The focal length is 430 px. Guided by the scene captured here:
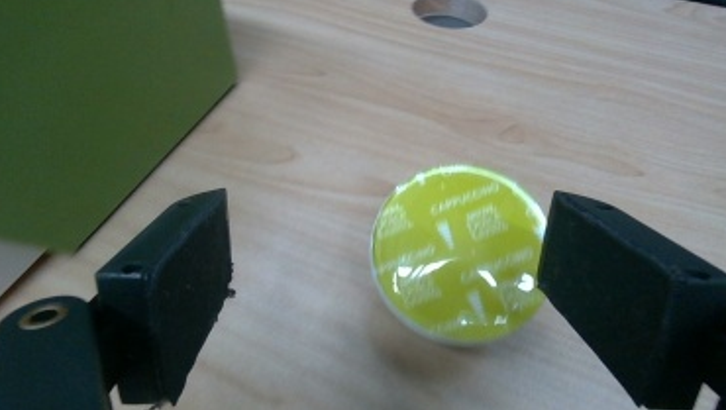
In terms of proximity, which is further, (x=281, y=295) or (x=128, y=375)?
(x=281, y=295)

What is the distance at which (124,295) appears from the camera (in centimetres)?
6.2

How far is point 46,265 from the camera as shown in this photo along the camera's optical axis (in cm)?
15.4

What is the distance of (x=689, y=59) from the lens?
0.257 meters

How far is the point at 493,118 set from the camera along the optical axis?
0.217 meters

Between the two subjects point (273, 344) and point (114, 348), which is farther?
point (273, 344)

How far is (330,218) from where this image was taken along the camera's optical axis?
0.569ft

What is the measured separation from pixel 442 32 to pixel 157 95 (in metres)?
0.177

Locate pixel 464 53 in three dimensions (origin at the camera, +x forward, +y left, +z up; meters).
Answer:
(0.253, -0.059, 0.089)

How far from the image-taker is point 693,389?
71 mm

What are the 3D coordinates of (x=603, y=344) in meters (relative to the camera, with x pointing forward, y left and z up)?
(0.081, -0.044, -0.026)

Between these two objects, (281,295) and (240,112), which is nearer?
(281,295)

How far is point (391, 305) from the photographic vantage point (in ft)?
0.409

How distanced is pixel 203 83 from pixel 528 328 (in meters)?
0.172

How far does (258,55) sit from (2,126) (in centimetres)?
14.9

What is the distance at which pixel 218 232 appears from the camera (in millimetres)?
88

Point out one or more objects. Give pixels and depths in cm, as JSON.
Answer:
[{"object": "coffee capsule", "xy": [458, 254], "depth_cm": 12.6}]

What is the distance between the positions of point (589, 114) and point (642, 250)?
0.172m
